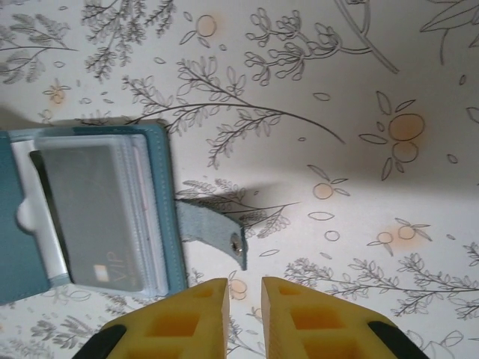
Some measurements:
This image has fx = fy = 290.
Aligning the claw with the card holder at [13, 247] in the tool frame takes 13.9 centimetres left and 4.0 centimetres down.
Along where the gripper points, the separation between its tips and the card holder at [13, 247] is 7.3 centimetres.
